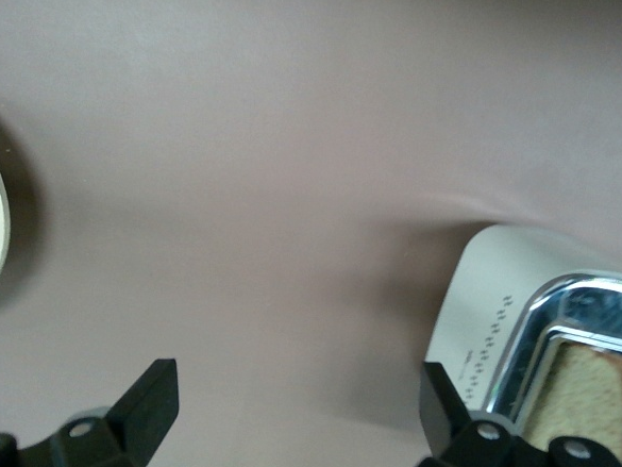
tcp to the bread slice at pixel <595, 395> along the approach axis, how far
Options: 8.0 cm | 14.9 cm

14.9 cm

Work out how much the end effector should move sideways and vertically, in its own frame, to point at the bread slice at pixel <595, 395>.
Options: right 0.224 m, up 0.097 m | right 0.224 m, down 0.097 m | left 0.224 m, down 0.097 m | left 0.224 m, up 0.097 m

right 0.224 m, down 0.097 m

